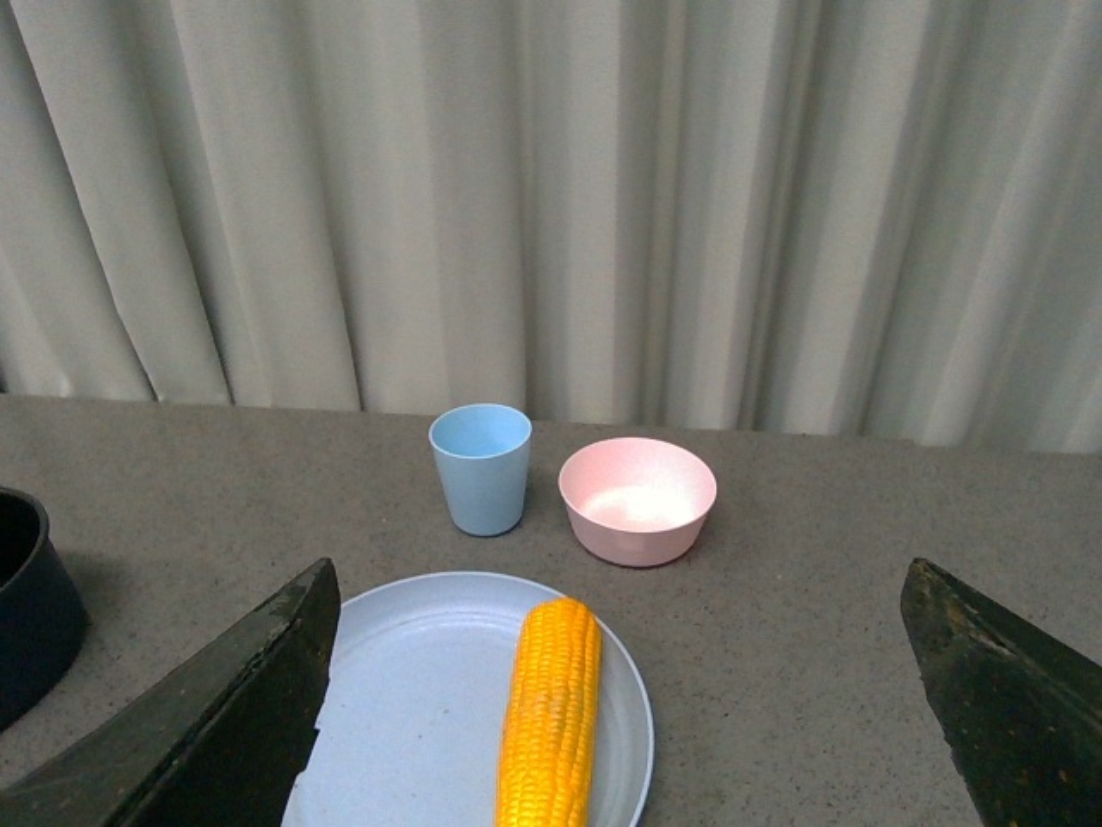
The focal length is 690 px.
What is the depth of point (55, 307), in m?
0.678
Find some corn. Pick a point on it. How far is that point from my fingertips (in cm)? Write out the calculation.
Where the fingertips would meet: at (605, 575), depth ≈ 10.0 cm
Corn: at (544, 767), depth ≈ 32.0 cm
Forward = object depth − fingertip depth = 32.0 − 10.0 = 22.0 cm
Right of the fingertips ≈ -1.1 cm
Down from the fingertips ≈ 14.0 cm
Total distance = √(forward² + right² + down²) = √(22.0² + (-1.1)² + 14.0²) = 26.1 cm
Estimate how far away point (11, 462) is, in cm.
64.2
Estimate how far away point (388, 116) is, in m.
0.562
